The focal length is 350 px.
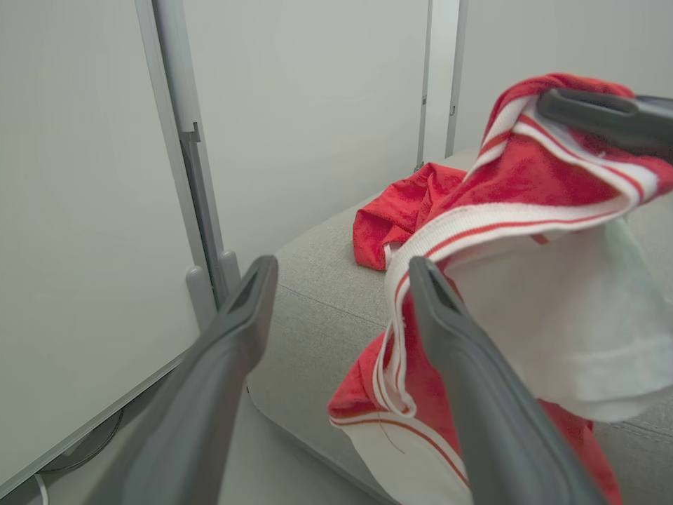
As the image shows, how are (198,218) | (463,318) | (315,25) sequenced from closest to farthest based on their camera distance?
(463,318)
(198,218)
(315,25)

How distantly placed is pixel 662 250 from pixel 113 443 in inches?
36.35

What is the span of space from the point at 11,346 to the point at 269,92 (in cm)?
60.9

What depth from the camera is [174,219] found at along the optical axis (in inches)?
24.46

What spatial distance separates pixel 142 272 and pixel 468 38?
1.226 m

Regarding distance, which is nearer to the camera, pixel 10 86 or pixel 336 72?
pixel 10 86

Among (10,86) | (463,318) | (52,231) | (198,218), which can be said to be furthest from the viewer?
(198,218)

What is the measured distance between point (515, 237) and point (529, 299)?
0.145 feet

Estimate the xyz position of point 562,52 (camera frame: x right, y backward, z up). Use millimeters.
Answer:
(694, -973, 614)

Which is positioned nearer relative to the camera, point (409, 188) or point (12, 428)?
point (409, 188)

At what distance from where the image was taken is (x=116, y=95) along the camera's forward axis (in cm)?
49.3

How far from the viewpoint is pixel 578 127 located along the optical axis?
0.370 ft

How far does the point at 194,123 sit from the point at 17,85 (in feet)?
0.804

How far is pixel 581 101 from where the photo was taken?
11.2 centimetres

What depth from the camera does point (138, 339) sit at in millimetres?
614

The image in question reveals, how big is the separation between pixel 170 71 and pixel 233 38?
144mm

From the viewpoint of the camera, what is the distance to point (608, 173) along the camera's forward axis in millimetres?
98

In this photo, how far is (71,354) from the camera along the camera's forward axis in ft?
1.729

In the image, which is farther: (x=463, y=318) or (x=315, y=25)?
(x=315, y=25)

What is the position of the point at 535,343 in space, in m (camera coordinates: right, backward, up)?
(0.084, -0.139, -0.038)

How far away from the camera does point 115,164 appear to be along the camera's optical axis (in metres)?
0.516

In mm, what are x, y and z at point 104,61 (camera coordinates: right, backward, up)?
(-323, -468, 266)

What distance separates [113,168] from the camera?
0.516 metres
